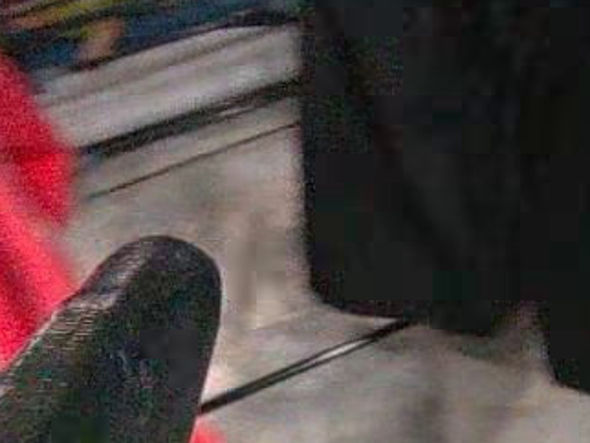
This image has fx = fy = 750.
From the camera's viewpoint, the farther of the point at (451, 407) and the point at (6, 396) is the point at (451, 407).
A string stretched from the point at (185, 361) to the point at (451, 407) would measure 895mm.
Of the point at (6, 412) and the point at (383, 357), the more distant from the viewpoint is the point at (383, 357).
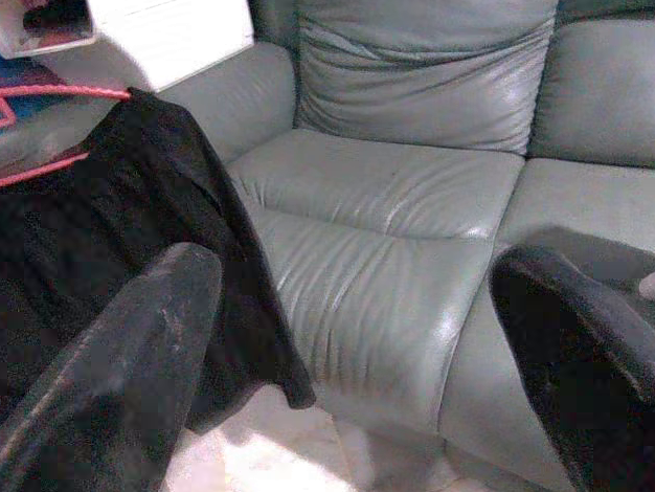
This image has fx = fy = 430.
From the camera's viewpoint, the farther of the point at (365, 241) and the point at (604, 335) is the point at (365, 241).
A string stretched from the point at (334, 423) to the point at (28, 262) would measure 627mm.
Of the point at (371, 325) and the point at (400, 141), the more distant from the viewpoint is the point at (400, 141).
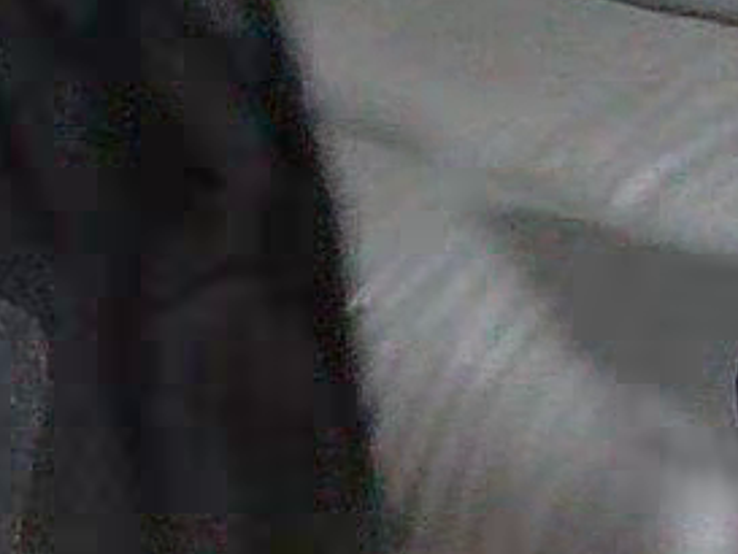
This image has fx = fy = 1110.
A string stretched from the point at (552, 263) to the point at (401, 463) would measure 146mm.
